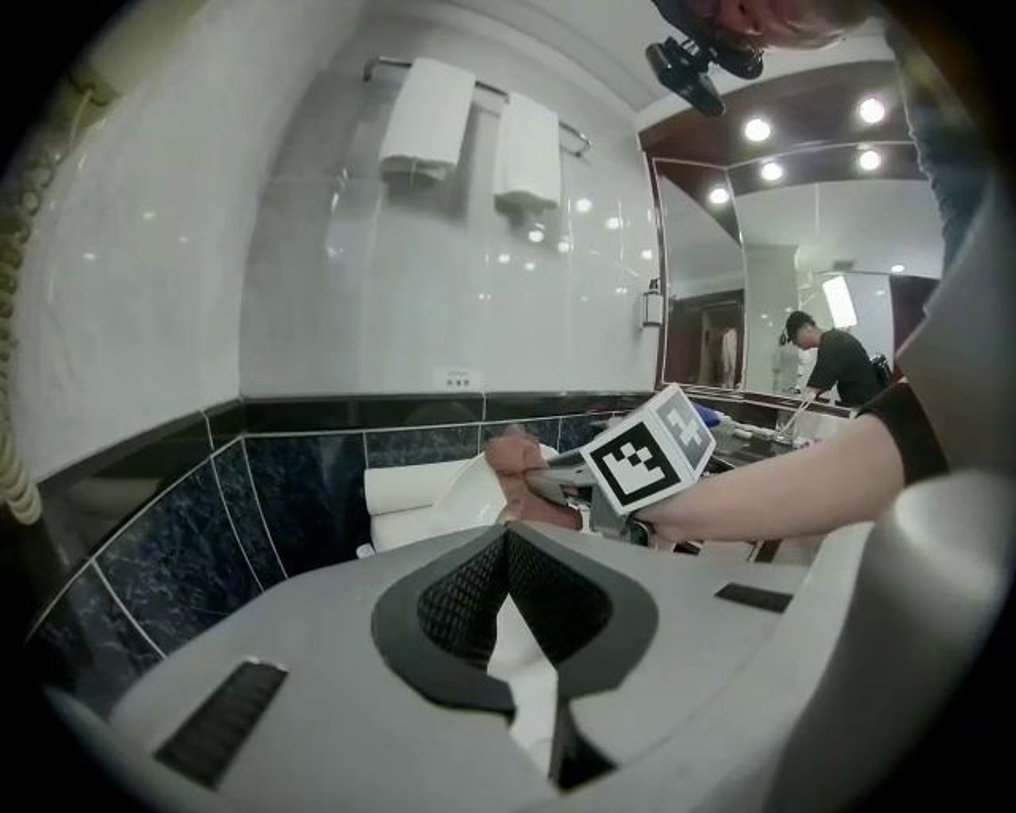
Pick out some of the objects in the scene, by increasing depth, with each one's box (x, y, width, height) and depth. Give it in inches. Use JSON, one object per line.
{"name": "white rolled towel", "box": [365, 460, 105, 56], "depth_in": 14.9}
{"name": "wall soap dispenser", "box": [641, 279, 23, 50], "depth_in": 26.5}

